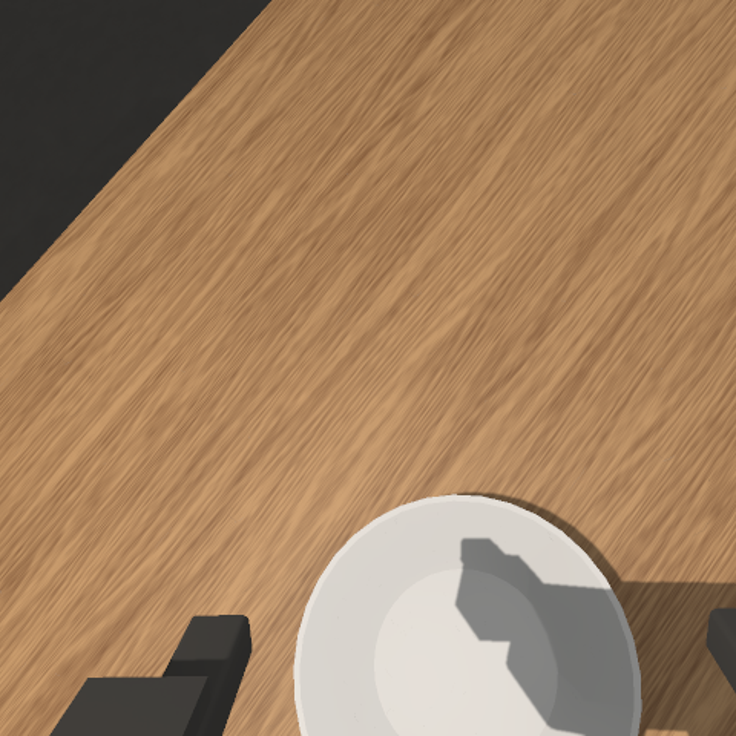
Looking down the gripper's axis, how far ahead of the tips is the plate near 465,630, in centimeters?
Roughly 13.3 cm.
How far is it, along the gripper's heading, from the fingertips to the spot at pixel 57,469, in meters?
Roughly 0.225 m.
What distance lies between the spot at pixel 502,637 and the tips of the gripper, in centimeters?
Roughly 17.0 cm.
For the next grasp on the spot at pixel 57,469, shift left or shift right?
Left.
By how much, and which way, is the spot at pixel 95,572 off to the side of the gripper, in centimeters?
19.9 cm left.
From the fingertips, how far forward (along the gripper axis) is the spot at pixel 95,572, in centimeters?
Roughly 18.5 cm.
